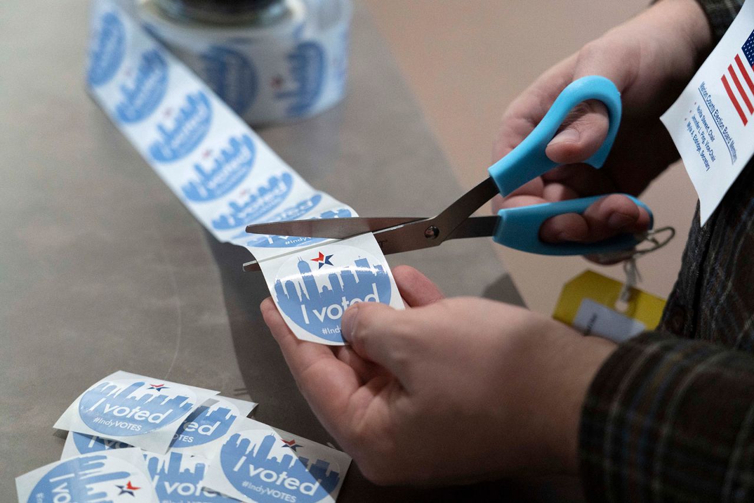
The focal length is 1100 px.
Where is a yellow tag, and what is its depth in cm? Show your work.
Pixel: (605, 308)
Edge pixels: (558, 298), (659, 317)
Apparent span = √((659 - 558)² + (317 - 298)²) = 103 px
Real span ≈ 5.4 cm
Distance = focal length · real span / apparent span = 1100 · 5.4 / 103 = 57.7 cm
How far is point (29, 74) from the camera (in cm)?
72.0
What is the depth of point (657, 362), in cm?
42.0
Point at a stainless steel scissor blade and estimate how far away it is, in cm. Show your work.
Pixel: (420, 235)
Edge pixels: (244, 265), (497, 224)
Apparent span = √((497 - 244)² + (265 - 224)²) = 256 px
Real span ≈ 12.6 cm
Distance = focal length · real span / apparent span = 1100 · 12.6 / 256 = 54.1 cm
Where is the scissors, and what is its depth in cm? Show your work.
Pixel: (497, 181)
Edge pixels: (244, 268), (605, 156)
Apparent span = √((605 - 244)² + (268 - 156)²) = 378 px
Real span ≈ 18.6 cm
Distance = focal length · real span / apparent span = 1100 · 18.6 / 378 = 54.1 cm
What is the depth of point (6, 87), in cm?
70.5
